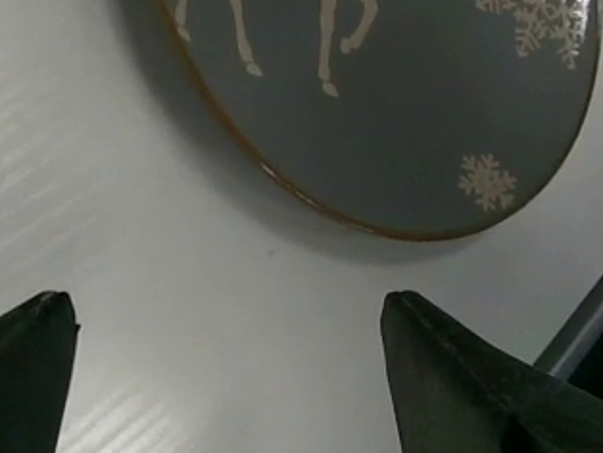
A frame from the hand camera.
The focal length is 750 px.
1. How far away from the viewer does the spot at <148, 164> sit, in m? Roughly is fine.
0.22
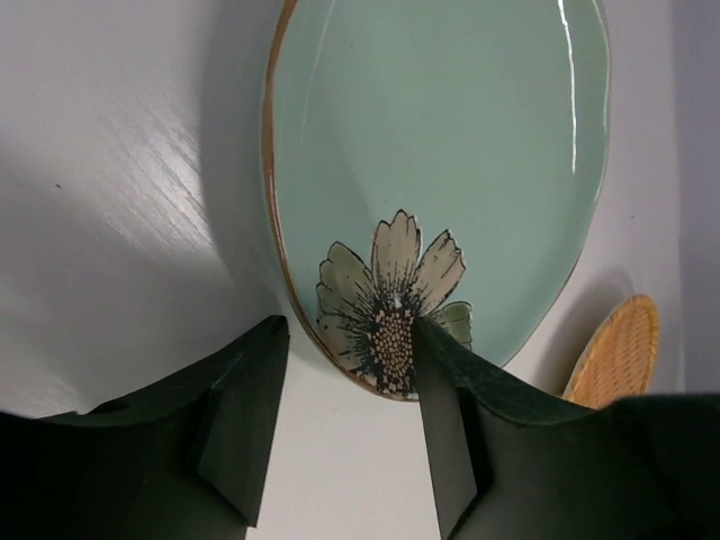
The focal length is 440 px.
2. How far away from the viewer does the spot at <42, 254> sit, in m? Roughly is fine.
0.10
